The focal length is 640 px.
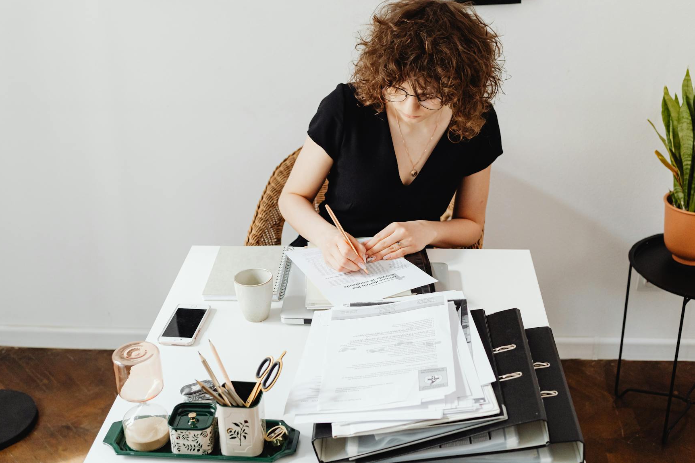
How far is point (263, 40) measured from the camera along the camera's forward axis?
2213 millimetres

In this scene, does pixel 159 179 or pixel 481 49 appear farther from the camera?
pixel 159 179

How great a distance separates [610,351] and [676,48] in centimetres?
122

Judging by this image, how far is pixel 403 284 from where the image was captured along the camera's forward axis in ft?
4.59

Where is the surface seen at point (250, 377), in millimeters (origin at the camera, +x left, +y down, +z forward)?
(184, 277, 1211)

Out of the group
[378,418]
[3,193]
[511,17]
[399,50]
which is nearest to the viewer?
[378,418]

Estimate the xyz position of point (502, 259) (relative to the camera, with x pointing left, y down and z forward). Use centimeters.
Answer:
(-38, 7, 158)

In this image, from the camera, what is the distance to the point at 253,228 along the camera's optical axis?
77.2 inches

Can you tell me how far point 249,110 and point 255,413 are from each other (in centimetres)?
153

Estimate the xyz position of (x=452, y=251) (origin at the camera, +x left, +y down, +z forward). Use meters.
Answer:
(-0.27, 0.05, 1.64)

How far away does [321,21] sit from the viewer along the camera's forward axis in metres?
2.18

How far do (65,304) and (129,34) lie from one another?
1197 millimetres

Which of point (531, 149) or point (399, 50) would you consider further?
point (531, 149)

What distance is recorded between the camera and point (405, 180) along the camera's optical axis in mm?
1824

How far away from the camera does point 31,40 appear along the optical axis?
2.25 meters

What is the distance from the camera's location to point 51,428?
2.28m

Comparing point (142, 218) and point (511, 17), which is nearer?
point (511, 17)

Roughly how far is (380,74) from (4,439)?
1.78m

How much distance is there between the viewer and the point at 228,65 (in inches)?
88.7

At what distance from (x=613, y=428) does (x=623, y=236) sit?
70 centimetres

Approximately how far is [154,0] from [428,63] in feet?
3.84

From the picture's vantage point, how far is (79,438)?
2.24 metres

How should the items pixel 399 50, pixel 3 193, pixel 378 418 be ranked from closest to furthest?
pixel 378 418, pixel 399 50, pixel 3 193
